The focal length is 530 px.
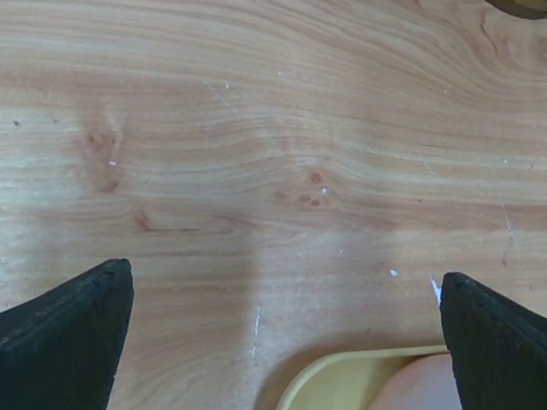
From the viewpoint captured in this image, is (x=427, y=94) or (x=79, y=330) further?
(x=427, y=94)

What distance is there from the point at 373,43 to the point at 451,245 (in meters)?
0.106

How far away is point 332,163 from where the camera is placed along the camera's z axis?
0.799ft

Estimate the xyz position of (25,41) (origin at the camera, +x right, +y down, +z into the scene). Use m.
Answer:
(-0.097, -0.064, 0.209)

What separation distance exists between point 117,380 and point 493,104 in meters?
0.225

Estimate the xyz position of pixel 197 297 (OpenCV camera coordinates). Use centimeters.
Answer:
(-3.1, 3.8, 21.9)

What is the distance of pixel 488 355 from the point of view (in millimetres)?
113

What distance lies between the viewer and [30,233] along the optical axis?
203 mm

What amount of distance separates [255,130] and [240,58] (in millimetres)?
33

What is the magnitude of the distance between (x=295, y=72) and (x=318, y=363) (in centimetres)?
12.9

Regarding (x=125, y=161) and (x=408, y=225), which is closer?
(x=125, y=161)

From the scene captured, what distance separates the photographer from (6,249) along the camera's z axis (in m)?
0.199

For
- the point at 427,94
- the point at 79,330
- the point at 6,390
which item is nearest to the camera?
the point at 6,390

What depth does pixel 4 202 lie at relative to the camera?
20.1cm

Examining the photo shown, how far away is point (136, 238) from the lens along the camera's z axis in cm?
21.4

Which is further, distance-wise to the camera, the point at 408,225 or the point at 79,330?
the point at 408,225

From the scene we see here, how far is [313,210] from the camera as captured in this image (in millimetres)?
238

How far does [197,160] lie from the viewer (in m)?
0.225

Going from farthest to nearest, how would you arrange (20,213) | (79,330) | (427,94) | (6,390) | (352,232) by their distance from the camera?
1. (427,94)
2. (352,232)
3. (20,213)
4. (79,330)
5. (6,390)

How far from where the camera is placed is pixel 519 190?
274 millimetres

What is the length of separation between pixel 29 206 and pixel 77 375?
0.109 metres

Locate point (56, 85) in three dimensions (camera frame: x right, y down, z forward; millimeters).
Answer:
(-86, -47, 211)

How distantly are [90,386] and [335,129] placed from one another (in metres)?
0.163
